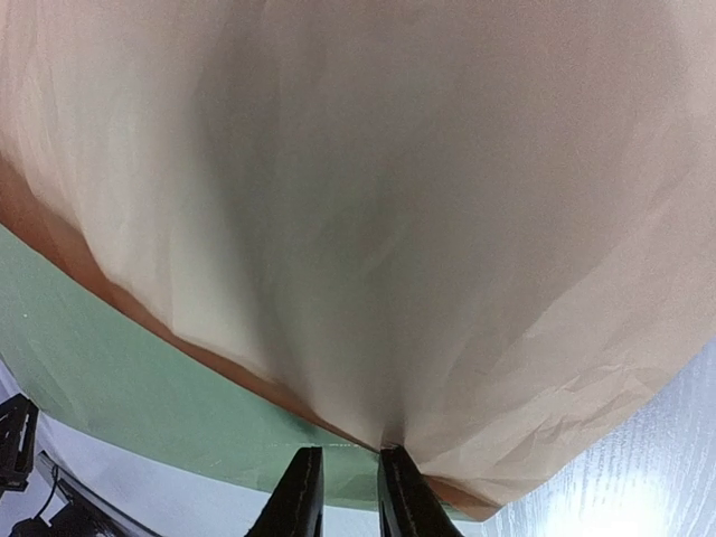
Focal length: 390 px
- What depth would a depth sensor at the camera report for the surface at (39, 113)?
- 10.9 centimetres.
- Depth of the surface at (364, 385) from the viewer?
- Roughly 9.0 centimetres.
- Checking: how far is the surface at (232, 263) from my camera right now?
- 9.3 centimetres.
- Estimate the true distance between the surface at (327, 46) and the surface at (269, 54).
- 1.3 centimetres
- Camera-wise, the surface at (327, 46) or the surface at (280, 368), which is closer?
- The nearer one is the surface at (327, 46).
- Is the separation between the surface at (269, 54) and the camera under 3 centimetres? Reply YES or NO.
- NO
